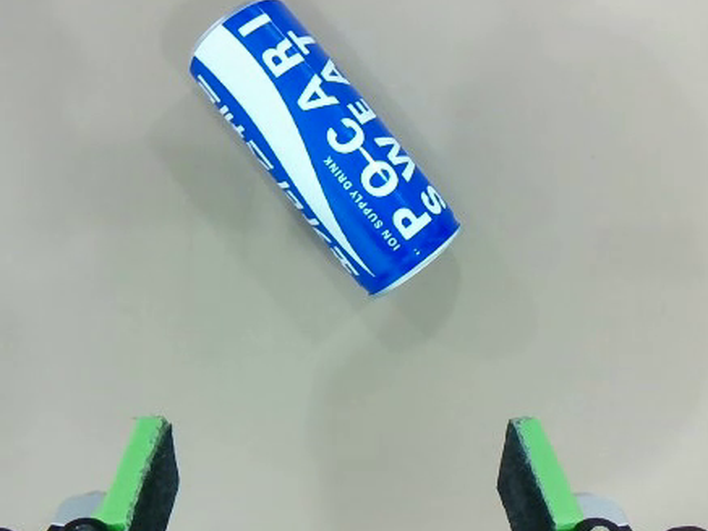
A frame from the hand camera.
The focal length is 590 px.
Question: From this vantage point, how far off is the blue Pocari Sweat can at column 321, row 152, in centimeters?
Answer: 22.8 centimeters.

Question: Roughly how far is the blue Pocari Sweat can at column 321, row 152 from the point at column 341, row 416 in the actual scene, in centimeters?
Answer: Best guess: 13.3 centimeters.

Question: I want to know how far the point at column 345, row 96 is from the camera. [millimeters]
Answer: Depth: 232 millimeters.

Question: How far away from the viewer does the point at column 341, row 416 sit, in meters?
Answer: Roughly 0.285 meters from the viewpoint.

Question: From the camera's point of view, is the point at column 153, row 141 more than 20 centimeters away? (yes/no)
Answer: yes

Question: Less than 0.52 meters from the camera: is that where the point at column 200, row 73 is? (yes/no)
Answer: yes

